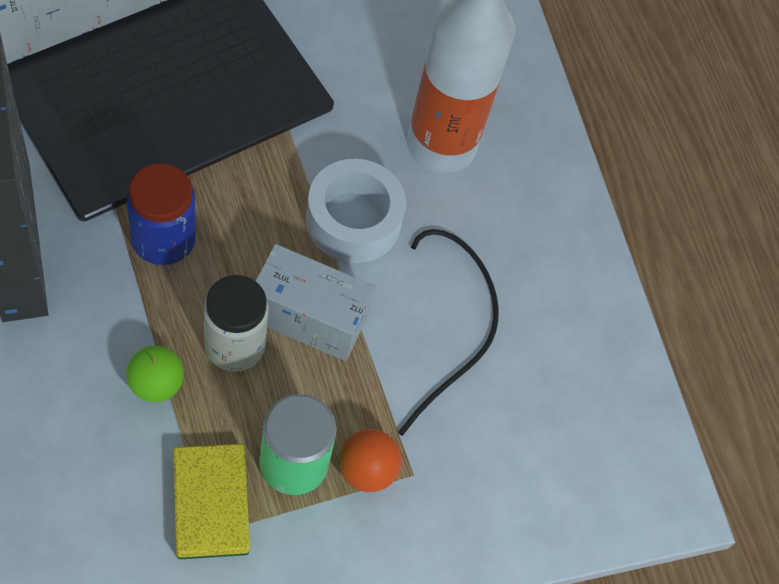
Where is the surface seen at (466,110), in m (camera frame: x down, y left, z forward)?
(-0.206, -0.087, 1.508)

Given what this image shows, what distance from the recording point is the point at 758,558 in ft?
7.134

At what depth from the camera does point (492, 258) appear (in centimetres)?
158.0

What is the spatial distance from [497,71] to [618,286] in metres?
0.307

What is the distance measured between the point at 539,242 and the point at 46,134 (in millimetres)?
599

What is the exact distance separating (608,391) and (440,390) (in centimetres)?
19.6

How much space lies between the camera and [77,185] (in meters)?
1.544

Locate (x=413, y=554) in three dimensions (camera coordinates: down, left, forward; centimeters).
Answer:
(27.8, -2.5, 140.6)

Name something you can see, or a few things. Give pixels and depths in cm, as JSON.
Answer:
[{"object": "jar", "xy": [161, 214], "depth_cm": 142.4}, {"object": "laptop", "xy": [150, 87], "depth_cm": 161.6}]

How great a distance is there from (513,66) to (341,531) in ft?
2.155

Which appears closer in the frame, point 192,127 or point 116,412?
point 116,412

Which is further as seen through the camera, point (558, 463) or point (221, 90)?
point (221, 90)

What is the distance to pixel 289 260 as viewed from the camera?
146.2cm

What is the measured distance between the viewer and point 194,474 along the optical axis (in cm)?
139.0

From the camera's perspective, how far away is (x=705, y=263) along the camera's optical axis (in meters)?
2.418

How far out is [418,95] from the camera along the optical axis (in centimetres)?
154.8

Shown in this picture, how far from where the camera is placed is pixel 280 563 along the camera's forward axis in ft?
4.544

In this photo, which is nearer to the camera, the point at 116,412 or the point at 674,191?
the point at 116,412
